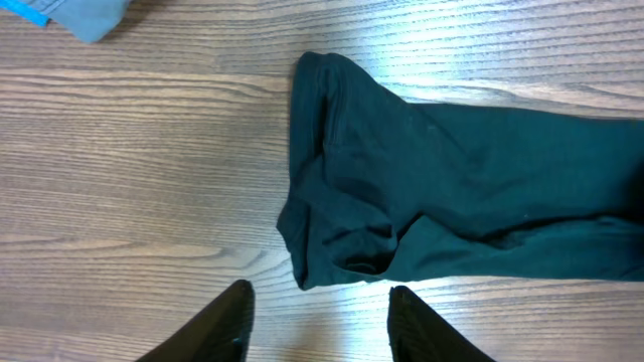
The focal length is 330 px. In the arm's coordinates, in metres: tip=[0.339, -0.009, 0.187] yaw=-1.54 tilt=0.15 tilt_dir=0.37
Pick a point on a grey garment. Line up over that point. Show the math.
Grey garment: at (91, 16)
Spot straight below the gripper: (333, 157)
Offset right in the picture ≈ -0.166 m
Offset up in the picture ≈ 0.100 m
Picture right, in the arm's axes = (cos(yaw), sin(yaw)) = (cos(-1.54), sin(-1.54)) = (0.031, -1.000)
Picture up, in the arm's axes = (-sin(yaw), cos(yaw)) = (1.000, 0.031)
Move = offset right × picture right + offset up × picture up = -0.166 × (0.031, -1.000) + 0.100 × (1.000, 0.031) = (0.095, 0.169) m
Goal = tip + move = (0.339, -0.009) + (0.095, 0.169) = (0.434, 0.160) m
Distance to move = √(0.095² + 0.169²) = 0.194 m
Lined up already (within 0.02 m)? 0.194 ≥ 0.02, so no
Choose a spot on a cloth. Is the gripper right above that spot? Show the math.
Cloth: at (444, 190)
Spot straight below the gripper: (333, 157)
Offset right in the picture ≈ 0.094 m
Offset up in the picture ≈ -0.030 m
Picture right, in the arm's axes = (cos(yaw), sin(yaw)) = (cos(-1.54), sin(-1.54)) = (0.031, -1.000)
Picture up, in the arm's axes = (-sin(yaw), cos(yaw)) = (1.000, 0.031)
Move = offset right × picture right + offset up × picture up = 0.094 × (0.031, -1.000) + (-0.030) × (1.000, 0.031) = (-0.027, -0.095) m
Goal = tip + move = (0.339, -0.009) + (-0.027, -0.095) = (0.312, -0.104) m
Distance to move = √((-0.027)² + (-0.095)²) = 0.099 m
Lined up (within 0.02 m)? 0.099 ≥ 0.02, so no
